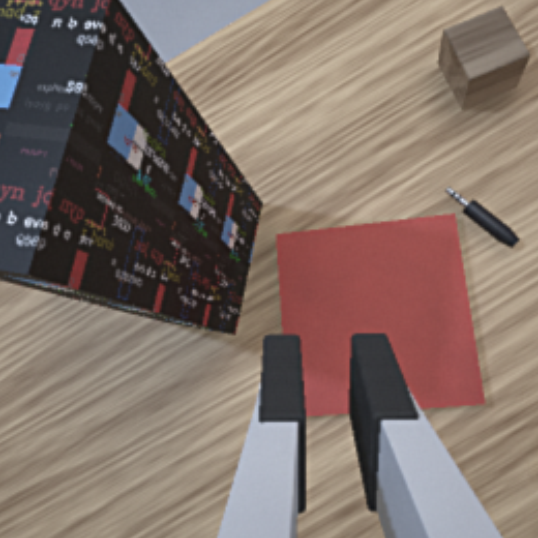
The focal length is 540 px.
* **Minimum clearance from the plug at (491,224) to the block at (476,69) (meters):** 0.05 metres
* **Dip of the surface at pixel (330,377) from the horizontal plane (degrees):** 0°
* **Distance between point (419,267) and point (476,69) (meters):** 0.10 metres
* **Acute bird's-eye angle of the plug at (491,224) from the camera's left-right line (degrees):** 45°
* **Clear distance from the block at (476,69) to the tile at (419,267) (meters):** 0.06 metres
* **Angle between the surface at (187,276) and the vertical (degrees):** 0°
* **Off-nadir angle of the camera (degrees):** 17°
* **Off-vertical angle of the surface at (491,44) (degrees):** 90°
